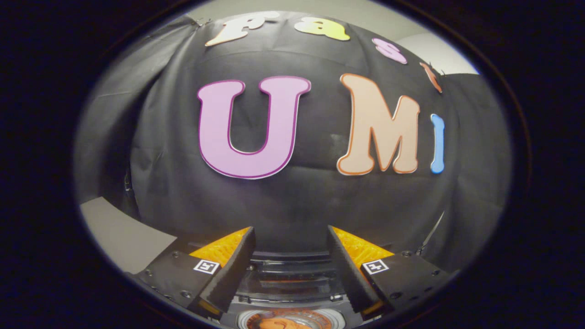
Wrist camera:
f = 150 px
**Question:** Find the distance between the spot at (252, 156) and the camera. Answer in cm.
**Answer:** Estimated at 36.8 centimetres.

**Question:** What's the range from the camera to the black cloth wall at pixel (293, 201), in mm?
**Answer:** 399 millimetres or so.

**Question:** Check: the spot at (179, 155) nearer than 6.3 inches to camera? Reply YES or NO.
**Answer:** NO.

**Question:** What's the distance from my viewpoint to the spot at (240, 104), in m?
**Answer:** 0.345 metres, roughly.

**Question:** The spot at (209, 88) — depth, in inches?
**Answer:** Roughly 12.9 inches.

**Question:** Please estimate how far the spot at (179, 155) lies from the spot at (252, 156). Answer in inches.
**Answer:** Straight line: 9.9 inches.

